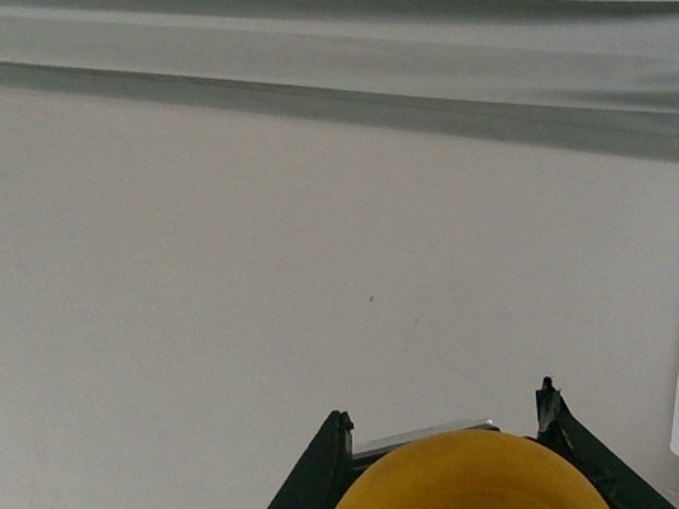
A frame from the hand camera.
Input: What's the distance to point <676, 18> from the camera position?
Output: 58.0 cm.
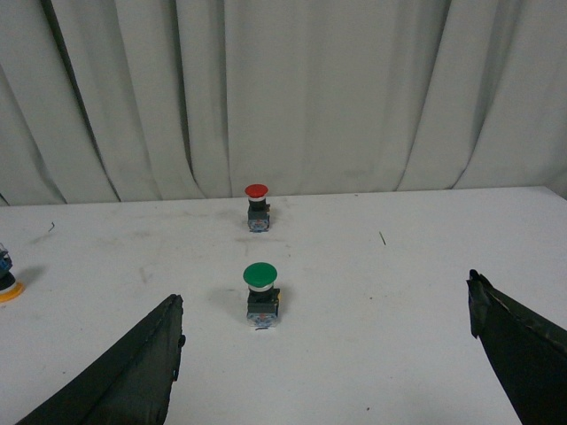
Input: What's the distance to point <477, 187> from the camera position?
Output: 71.8 cm.
